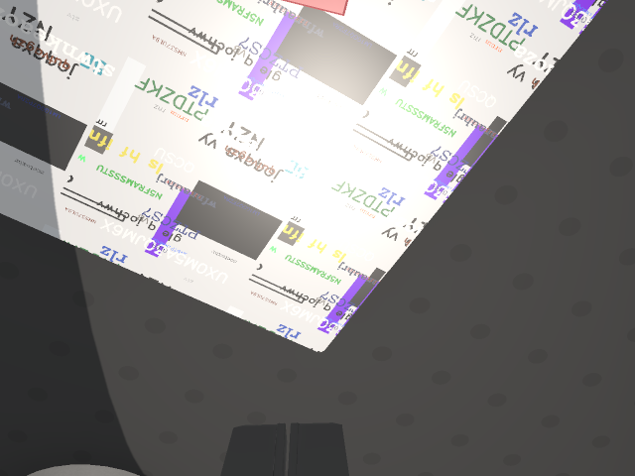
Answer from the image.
The front-to-back separation from the book at 244,135 back to the surface at 630,363 is eight centimetres.
The surface at 606,235 lies at roughly twenty-nine centimetres from the camera.
Along the camera's viewing axis, the surface at 465,41 is twenty-three centimetres out.
Of the surface at 317,212 and the surface at 590,453, the lower depth value goes to the surface at 317,212.
In this image, the depth of the surface at 633,123 is roughly twenty-six centimetres.
From the lens, the surface at 126,218 is about twenty-six centimetres away.
